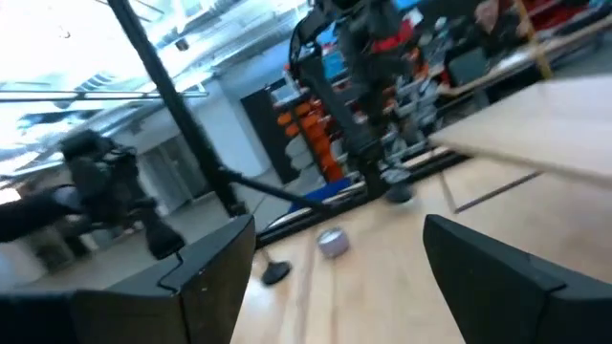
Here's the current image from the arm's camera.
Comparing the spot at [305, 177] and the spot at [163, 230], the smaller distance from the camera belongs to the spot at [163, 230].
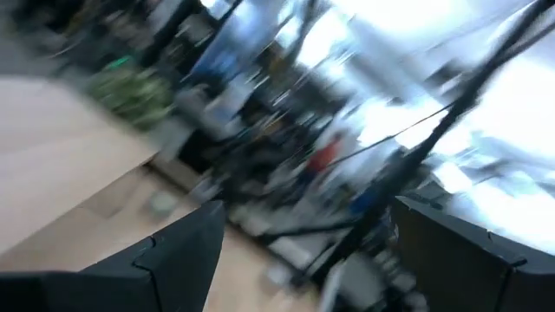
Comparing the spot at [192, 47] and the spot at [532, 143], the smaller distance from the camera belongs to the spot at [192, 47].
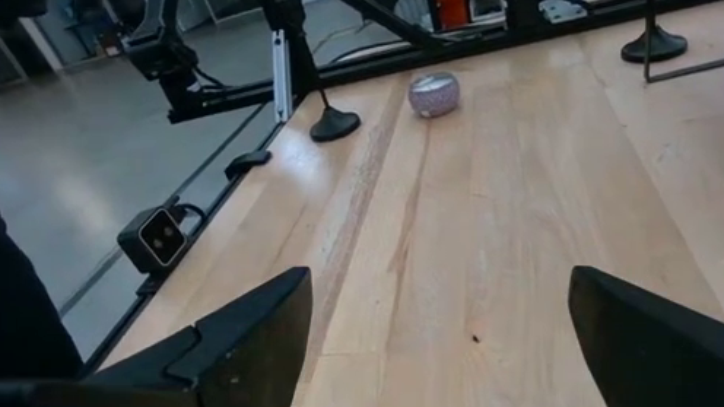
Comparing the spot at [124, 171] and the spot at [175, 314], the smaller distance from the camera belongs to the spot at [175, 314].
